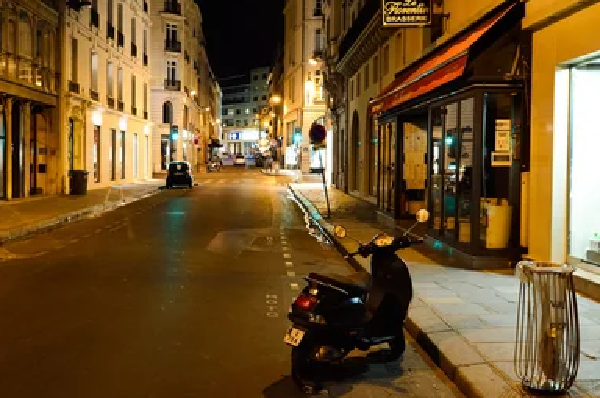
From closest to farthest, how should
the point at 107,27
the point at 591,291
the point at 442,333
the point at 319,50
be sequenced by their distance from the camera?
the point at 442,333, the point at 591,291, the point at 107,27, the point at 319,50

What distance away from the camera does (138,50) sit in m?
45.4

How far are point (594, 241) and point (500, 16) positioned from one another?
381 cm

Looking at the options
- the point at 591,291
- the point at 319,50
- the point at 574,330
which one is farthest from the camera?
the point at 319,50

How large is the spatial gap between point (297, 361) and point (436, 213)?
8.30 meters

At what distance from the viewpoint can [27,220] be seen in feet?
57.4

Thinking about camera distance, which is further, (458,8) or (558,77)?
(458,8)

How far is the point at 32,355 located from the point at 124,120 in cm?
3615

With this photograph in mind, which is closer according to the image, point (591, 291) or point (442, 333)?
point (442, 333)

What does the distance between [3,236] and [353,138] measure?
67.3 feet

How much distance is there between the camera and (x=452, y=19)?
1558cm

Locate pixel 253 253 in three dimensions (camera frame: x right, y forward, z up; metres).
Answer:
(-0.91, 13.42, -1.07)

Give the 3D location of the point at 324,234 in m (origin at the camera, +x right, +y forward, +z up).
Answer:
(0.59, 17.34, -0.89)

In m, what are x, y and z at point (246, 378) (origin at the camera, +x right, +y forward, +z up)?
(-0.46, 5.78, -1.50)

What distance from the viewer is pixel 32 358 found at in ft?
20.0

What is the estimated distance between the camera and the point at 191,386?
5507 mm

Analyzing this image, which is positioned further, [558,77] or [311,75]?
[311,75]

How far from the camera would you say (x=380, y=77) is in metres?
24.5

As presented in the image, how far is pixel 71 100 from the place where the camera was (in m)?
29.7

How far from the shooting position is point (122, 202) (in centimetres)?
2619

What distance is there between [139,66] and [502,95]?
3800cm

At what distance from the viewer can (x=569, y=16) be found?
9532 millimetres

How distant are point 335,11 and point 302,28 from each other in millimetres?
23927
